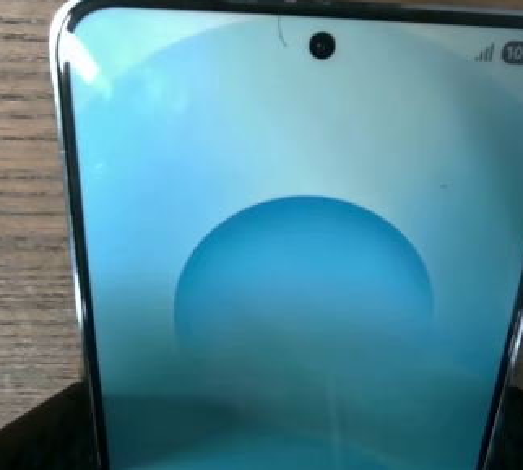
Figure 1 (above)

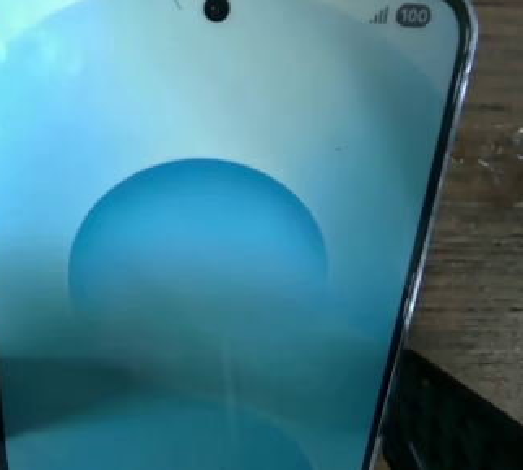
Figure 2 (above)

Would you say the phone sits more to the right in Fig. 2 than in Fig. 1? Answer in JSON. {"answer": "no"}
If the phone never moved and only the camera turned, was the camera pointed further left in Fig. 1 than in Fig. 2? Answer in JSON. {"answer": "yes"}
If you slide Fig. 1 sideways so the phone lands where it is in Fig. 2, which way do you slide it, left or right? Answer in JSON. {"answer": "left"}
